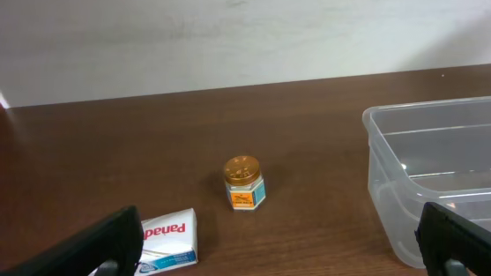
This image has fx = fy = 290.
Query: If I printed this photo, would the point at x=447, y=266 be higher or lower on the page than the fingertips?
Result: In the photo, the point at x=447, y=266 appears lower than the fingertips.
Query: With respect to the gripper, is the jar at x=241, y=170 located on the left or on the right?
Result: Left for the jar at x=241, y=170.
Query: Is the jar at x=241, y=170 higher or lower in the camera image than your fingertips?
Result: The jar at x=241, y=170 is higher in the camera image.
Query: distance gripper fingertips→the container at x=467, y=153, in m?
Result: My estimate: 0.314 m.
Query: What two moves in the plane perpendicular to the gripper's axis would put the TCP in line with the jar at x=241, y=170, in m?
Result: Go 0.042 m left and 0.108 m down.
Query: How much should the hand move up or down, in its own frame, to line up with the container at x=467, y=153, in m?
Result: The gripper should go 0.108 m down.
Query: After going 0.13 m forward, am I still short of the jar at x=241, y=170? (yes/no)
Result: yes
